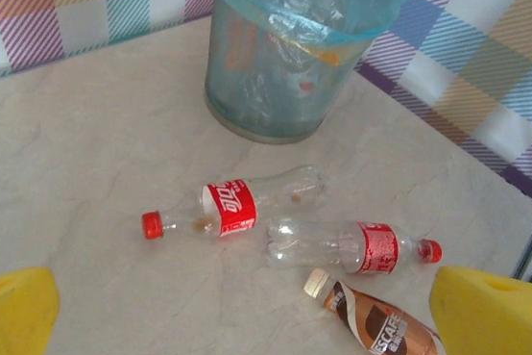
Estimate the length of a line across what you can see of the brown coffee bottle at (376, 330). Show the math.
True span ≈ 5.3 cm
Endpoints: (365, 347), (393, 305)
Apparent span = √((393 - 365)² + (347 - 305)²) = 50 px
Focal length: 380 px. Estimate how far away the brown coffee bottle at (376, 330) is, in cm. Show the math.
Depth = focal length · true span / apparent span = 380 · 5.3 / 50 = 40.3 cm
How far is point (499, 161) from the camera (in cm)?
71.7
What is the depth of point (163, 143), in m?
0.56
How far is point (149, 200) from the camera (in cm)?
48.9
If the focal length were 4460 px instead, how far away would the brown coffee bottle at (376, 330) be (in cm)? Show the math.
Depth = focal length · true span / apparent span = 4460 · 5.3 / 50 = 472.8 cm
